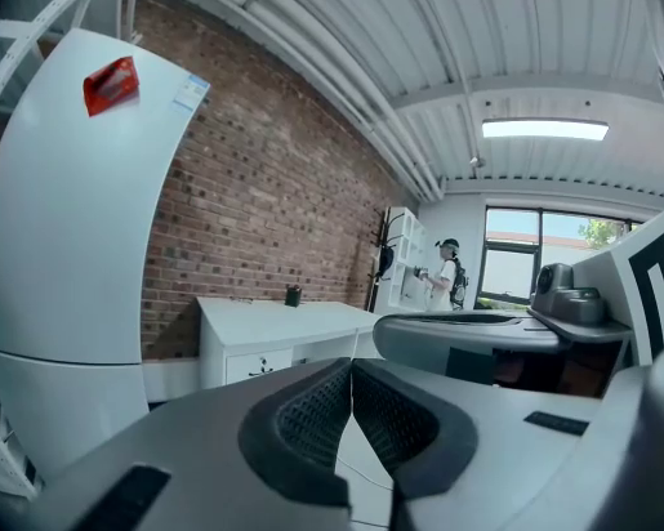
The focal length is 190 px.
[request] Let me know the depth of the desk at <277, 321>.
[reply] 3.1ft.
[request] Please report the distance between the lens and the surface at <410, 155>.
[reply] 7.0ft.
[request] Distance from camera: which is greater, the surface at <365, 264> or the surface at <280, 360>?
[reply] The surface at <365, 264>.
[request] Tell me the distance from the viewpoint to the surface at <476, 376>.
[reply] 0.2ft.
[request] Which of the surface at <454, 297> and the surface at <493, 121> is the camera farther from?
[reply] The surface at <454, 297>.
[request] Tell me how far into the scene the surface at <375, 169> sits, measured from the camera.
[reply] 6.9ft.
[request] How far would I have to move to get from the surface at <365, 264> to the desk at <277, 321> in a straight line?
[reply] 4.7ft.
